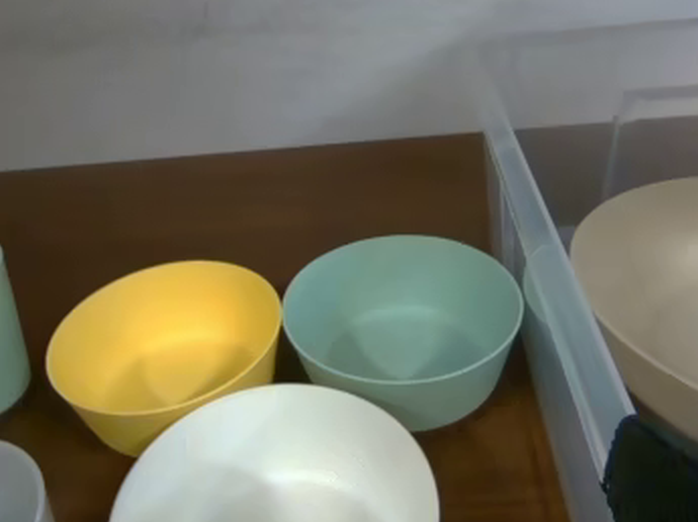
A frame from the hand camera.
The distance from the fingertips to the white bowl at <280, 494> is 21 centimetres.
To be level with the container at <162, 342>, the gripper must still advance 25 centimetres.
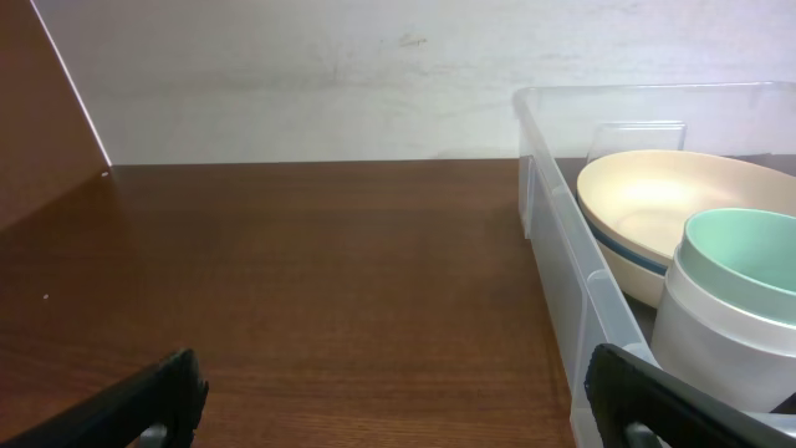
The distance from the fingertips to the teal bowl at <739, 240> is 24 centimetres.
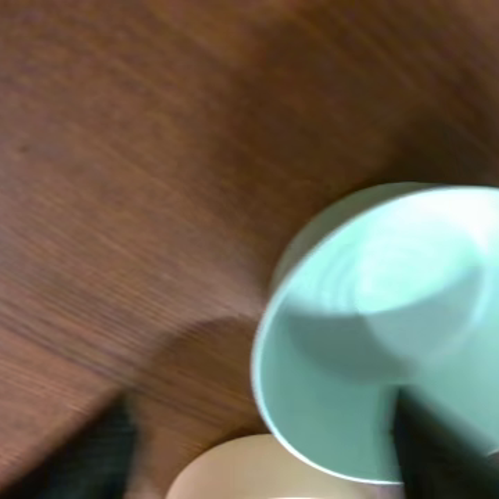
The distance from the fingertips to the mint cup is 13 centimetres.
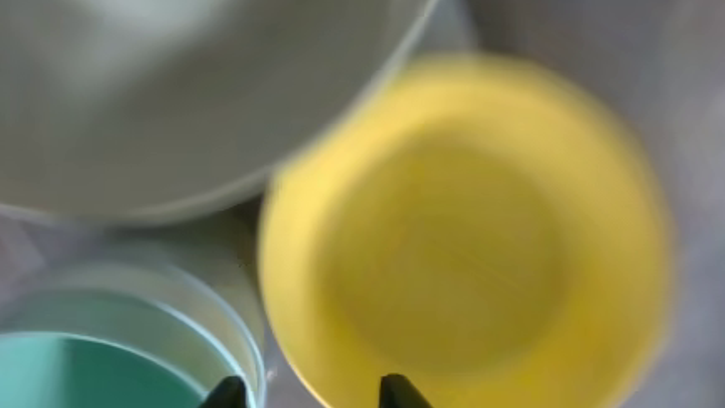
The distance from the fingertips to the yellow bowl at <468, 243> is 16 centimetres.
